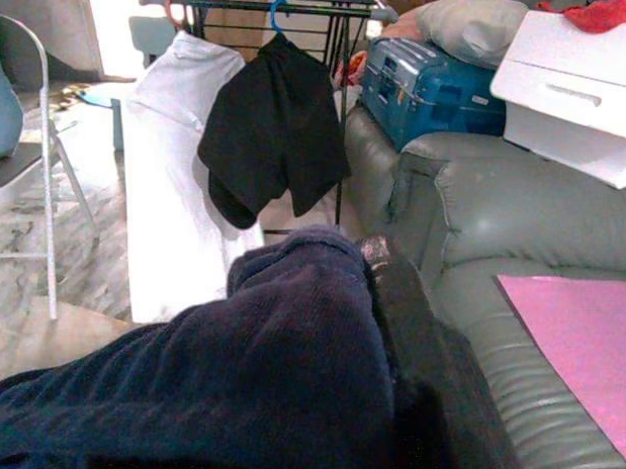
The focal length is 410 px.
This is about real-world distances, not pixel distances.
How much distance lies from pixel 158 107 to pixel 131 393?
0.822 metres

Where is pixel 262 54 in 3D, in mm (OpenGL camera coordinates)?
(-107, 382, -862)

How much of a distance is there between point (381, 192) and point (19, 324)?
1044 millimetres

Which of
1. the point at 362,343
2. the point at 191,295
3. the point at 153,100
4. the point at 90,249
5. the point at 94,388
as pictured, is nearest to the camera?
the point at 362,343

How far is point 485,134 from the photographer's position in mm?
1030

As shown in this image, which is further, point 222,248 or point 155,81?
point 222,248

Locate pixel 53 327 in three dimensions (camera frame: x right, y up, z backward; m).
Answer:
(-0.688, -0.248, -1.077)

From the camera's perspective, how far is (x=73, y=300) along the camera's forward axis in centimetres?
115.9

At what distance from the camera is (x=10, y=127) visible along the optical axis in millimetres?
1024

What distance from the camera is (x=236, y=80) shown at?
2.787 feet

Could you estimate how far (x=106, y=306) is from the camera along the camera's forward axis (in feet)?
3.790

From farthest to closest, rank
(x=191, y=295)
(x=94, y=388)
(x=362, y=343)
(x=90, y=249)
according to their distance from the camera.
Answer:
(x=90, y=249) > (x=191, y=295) > (x=94, y=388) > (x=362, y=343)

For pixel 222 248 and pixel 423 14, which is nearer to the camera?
pixel 222 248

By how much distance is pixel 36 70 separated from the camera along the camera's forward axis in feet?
3.465

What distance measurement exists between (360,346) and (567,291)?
836mm

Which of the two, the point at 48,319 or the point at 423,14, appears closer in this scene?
the point at 48,319

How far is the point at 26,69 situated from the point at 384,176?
0.991 metres

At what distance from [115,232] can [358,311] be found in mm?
1533

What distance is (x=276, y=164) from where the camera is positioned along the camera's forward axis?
92.7 centimetres

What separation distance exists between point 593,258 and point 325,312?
37.73 inches

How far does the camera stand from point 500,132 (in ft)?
3.569

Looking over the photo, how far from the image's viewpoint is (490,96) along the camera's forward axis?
3.421ft

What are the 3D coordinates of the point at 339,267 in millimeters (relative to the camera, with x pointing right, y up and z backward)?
(5, -6, -77)
